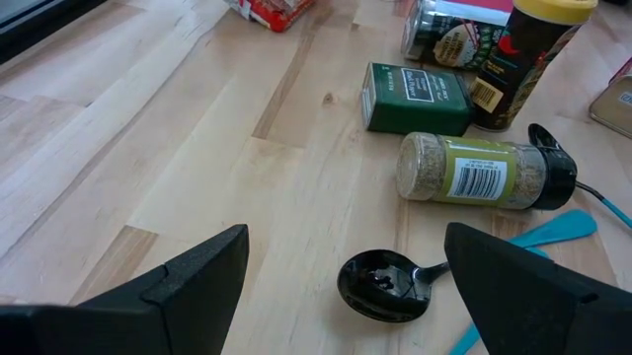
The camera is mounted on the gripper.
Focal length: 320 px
ok so the spice jar located at [474, 170] and the black spoon located at [388, 286], which one is further away from the camera in this shot
A: the spice jar B: the black spoon
A

how wide would u say the black spoon located at [388, 286] is
A: 3.7 cm B: 1.5 cm C: 1.0 cm D: 2.4 cm
A

